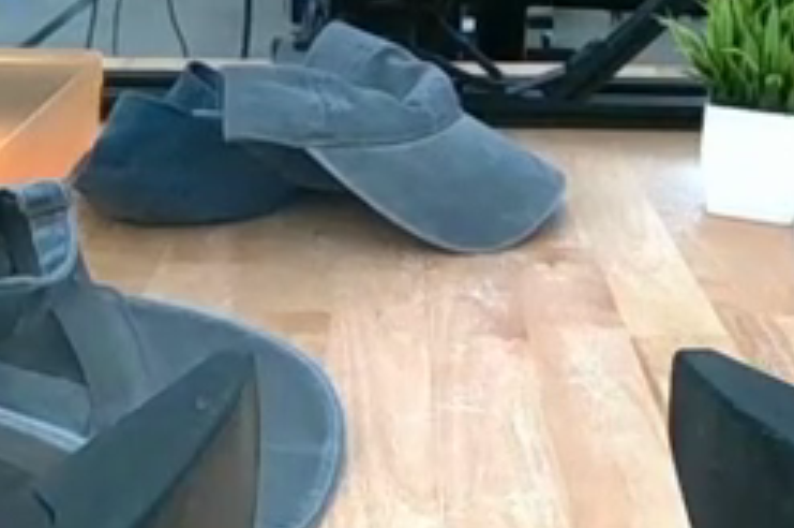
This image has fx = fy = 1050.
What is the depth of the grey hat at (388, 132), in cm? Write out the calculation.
Actual size: about 18.9 cm
Opposite edges: (246, 68), (553, 208)
Size in the image = sqrt((553 - 246)^2 + (208 - 68)^2) = 337 px
Distance from the camera = focal length * actual size / size in the image = 1050 * 18.9 / 337 = 58.9 cm
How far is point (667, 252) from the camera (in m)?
0.570
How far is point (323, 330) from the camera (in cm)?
48.9
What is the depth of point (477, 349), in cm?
47.4
